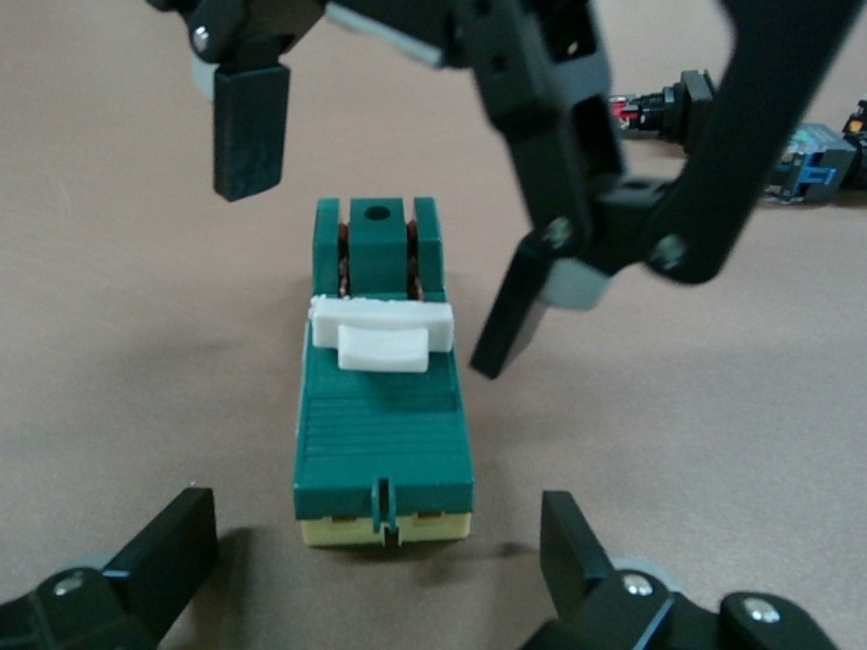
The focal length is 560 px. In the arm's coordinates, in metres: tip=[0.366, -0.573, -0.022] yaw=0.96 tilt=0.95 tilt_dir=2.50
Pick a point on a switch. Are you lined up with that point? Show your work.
Switch: at (378, 393)
Where the gripper would land, going straight down: (376, 521)
Offset right in the image ≈ 0.002 m
Offset up in the image ≈ 0.015 m
Image right, in the arm's axes = (cos(yaw), sin(yaw)) = (cos(0.96), sin(0.96)) = (0.574, 0.819)
Image up, in the arm's axes = (-sin(yaw), cos(yaw)) = (-0.819, 0.574)
Move = offset right * image right + offset up * image up = 0.002 * (0.574, 0.819) + 0.015 * (-0.819, 0.574) = (-0.011, 0.010) m
New position = tip + move = (0.366, -0.573) + (-0.011, 0.010) = (0.355, -0.563) m
Length of the move = sqrt((-0.011)^2 + 0.010^2) = 0.015 m
Lined up (within 0.02 m)? 0.015 < 0.02, so yes
